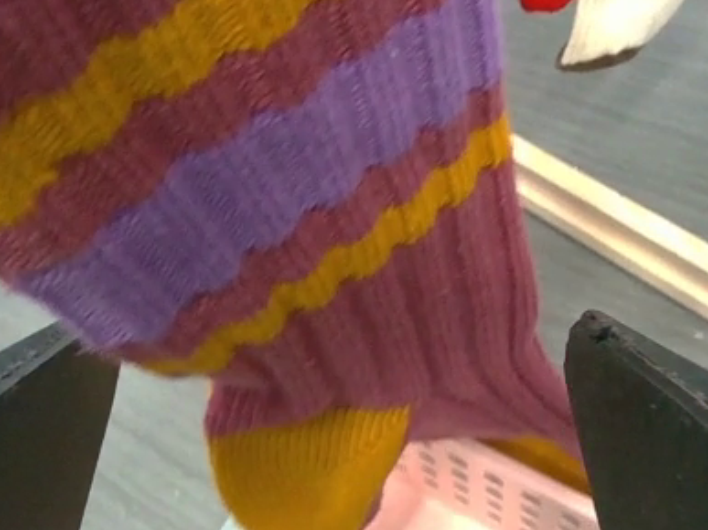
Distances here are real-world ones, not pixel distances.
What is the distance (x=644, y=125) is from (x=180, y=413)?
1.008 feet

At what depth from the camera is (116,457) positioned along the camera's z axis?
403 mm

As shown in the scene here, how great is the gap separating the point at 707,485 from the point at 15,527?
0.286 feet

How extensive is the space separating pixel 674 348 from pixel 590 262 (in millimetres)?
61

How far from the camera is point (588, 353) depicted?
0.446ft

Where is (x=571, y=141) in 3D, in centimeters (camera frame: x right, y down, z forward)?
(12.7, -7.2, 46.0)

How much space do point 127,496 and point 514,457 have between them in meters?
0.20

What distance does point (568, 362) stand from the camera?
5.88 inches

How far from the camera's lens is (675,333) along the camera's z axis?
38.8cm

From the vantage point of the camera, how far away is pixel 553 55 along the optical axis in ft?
1.63

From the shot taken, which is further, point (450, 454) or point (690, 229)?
point (690, 229)

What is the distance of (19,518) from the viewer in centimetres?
10.7

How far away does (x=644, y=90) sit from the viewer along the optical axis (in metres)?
0.47

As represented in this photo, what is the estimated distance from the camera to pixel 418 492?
1.192 feet

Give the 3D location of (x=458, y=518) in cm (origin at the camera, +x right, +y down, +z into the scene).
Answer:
(4.6, 11.2, 35.5)

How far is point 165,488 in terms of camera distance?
39.0cm

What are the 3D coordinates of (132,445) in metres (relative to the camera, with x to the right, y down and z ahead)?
(-0.112, 0.091, 0.404)

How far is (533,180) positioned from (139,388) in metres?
0.23

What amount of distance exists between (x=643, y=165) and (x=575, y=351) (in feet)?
1.09
